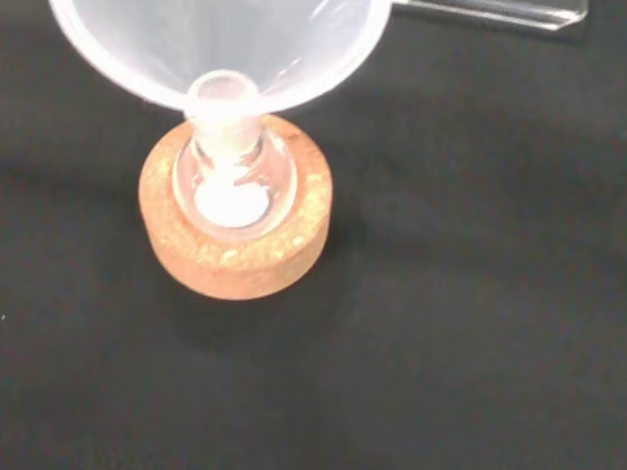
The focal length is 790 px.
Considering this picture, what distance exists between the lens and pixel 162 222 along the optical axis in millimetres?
310

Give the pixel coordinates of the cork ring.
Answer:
[236,249]

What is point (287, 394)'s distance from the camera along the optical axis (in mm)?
309

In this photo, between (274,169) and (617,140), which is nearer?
(274,169)

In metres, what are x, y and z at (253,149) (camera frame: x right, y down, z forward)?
(-0.021, -0.031, 0.286)

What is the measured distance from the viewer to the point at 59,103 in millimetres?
372

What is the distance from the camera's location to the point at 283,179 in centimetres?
31.5

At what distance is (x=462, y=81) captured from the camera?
0.39 metres

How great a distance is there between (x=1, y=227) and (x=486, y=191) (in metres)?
0.21

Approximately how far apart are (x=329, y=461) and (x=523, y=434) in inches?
3.01

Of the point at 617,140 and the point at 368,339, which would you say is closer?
the point at 368,339

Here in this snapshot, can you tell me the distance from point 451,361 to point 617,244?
95mm

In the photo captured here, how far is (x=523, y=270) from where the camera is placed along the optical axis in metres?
0.34

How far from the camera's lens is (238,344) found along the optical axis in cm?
31.8

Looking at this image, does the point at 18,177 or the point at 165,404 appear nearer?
the point at 165,404

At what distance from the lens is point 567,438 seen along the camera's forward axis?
0.30 meters

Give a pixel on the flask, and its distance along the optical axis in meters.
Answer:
(231, 188), 0.302 meters

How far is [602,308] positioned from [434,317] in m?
0.07

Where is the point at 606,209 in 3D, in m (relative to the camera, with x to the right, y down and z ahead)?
(0.131, -0.011, 0.356)
